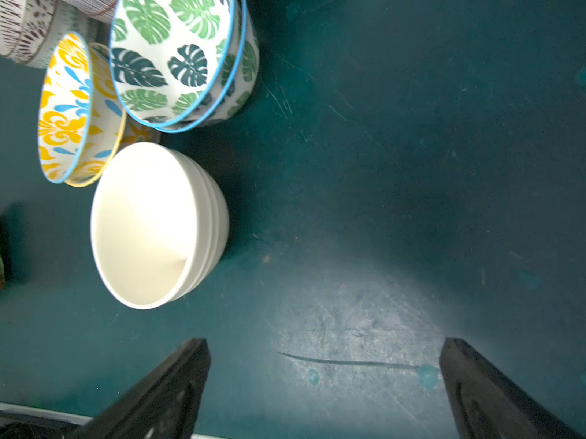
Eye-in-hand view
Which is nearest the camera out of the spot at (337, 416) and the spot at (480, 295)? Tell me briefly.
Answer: The spot at (480, 295), it seems.
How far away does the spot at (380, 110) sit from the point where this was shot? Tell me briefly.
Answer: About 182 mm from the camera.
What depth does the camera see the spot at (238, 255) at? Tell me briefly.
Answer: Depth: 234 mm.
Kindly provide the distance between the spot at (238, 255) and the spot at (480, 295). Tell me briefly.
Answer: ~192 mm
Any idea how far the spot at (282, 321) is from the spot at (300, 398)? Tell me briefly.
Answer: My estimate is 59 mm.
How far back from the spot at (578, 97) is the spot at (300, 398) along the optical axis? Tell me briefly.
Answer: The spot at (300, 398) is farther by 71 mm.
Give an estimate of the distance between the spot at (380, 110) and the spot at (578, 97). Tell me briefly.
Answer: Around 117 mm.
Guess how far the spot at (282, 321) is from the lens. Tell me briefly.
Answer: That's 213 mm.
